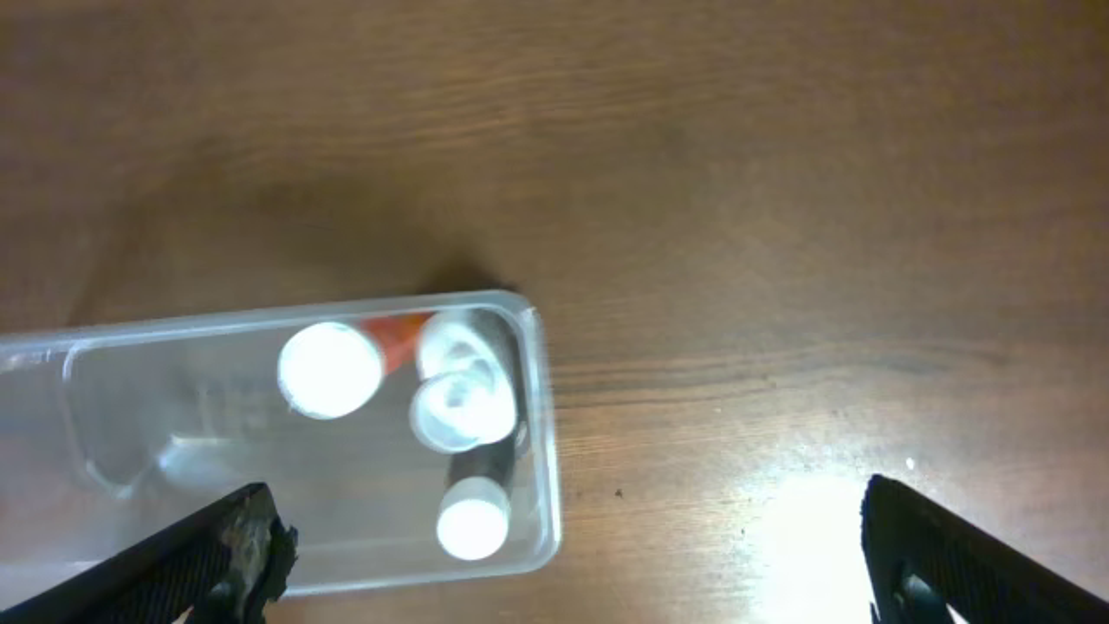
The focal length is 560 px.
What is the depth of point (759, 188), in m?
0.33
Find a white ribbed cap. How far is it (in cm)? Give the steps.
Position in the image: (475, 510)
Opposite edges: (466, 558), (482, 476)
Size in the image = √((482 - 466)² + (558 - 476)²) = 84 px
Actual size ≈ 3.5 cm
Distance = focal length · actual size / size in the image = 560 · 3.5 / 84 = 23.3 cm
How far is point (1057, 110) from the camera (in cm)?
32.3
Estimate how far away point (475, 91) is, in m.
0.32
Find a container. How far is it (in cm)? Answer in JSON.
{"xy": [151, 422], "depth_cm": 35.4}
